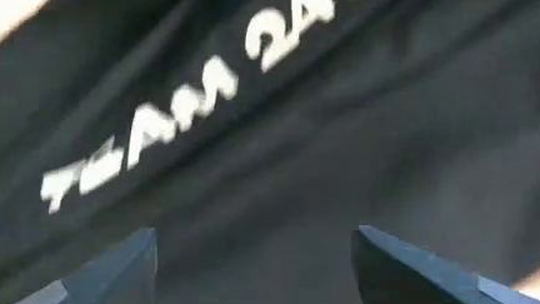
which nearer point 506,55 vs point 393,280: point 393,280
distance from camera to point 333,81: 234 mm
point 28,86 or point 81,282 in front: point 81,282
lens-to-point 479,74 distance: 231 mm
